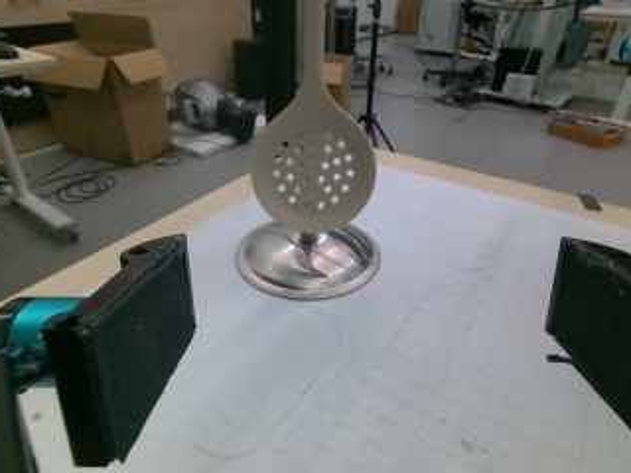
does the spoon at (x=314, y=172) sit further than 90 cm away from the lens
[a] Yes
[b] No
b
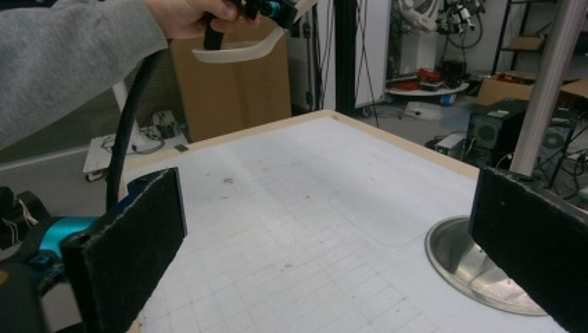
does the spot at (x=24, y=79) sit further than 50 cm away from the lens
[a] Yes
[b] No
b
